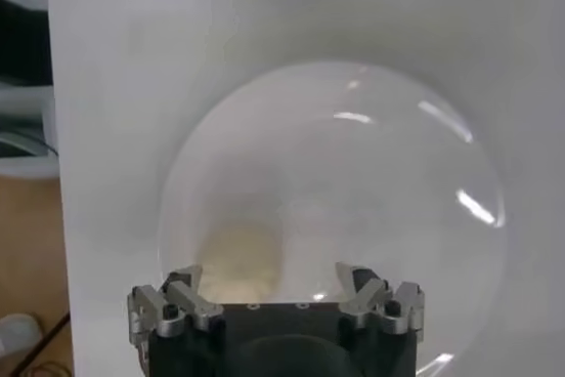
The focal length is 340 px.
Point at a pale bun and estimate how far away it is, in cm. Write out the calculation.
Position in the image: (244, 249)
Endpoints: (200, 263), (280, 263)
Size in pixels = 280 - 200 = 80 px
Physical size: about 7.6 cm
Distance from the camera = focal length * physical size / size in pixels = 340 * 7.6 / 80 = 32.3 cm
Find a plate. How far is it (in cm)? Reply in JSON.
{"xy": [417, 183], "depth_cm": 31.5}
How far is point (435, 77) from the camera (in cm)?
31.8
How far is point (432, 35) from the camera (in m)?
0.315
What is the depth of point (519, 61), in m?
0.318
